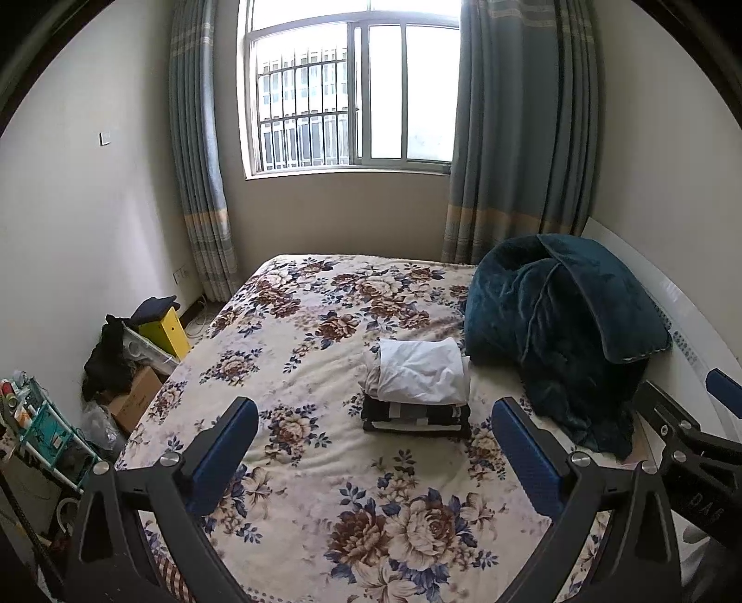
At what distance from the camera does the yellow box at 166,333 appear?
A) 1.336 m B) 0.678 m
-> A
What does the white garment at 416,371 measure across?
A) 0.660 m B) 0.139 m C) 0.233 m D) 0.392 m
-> C
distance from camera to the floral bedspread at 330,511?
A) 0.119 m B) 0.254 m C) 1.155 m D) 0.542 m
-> D
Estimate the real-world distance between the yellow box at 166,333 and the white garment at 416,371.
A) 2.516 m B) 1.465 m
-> B
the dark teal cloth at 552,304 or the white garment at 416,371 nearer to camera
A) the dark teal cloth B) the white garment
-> B
